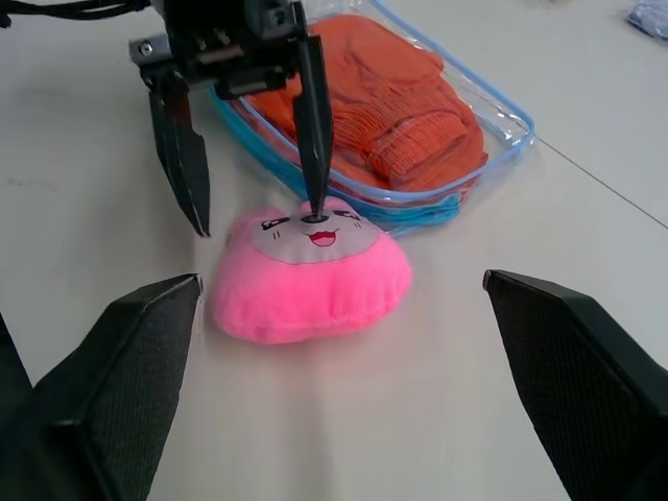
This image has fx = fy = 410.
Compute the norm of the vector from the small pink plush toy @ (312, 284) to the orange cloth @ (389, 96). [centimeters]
18.7 centimetres
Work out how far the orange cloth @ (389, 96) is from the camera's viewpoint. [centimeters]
30.2 centimetres
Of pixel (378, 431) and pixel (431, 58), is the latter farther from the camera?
Yep
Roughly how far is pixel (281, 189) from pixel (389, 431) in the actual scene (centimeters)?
15.6 centimetres
